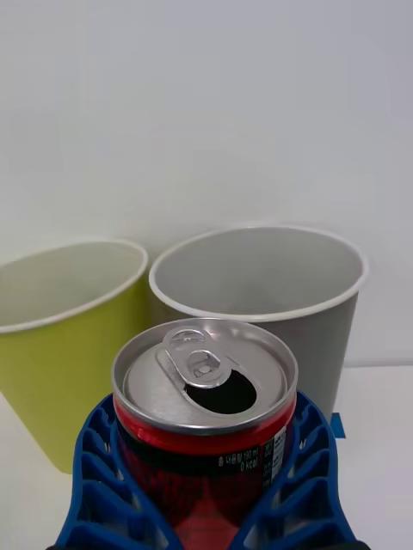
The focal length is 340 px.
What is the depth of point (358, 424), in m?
0.415
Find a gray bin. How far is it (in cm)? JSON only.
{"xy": [268, 301], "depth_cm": 44.1}
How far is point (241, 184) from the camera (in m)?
0.406
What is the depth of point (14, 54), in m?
0.366
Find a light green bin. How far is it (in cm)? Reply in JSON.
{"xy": [64, 335], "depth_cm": 28.9}
